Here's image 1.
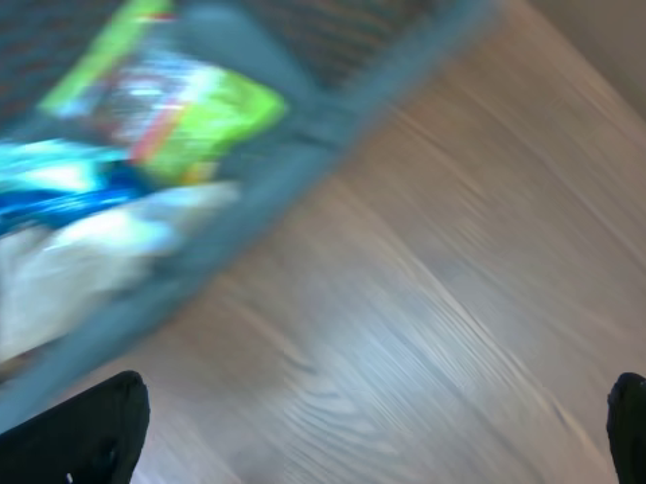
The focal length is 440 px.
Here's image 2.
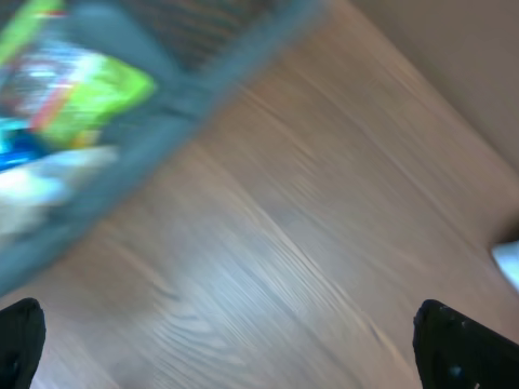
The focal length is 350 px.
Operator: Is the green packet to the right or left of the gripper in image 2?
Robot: left
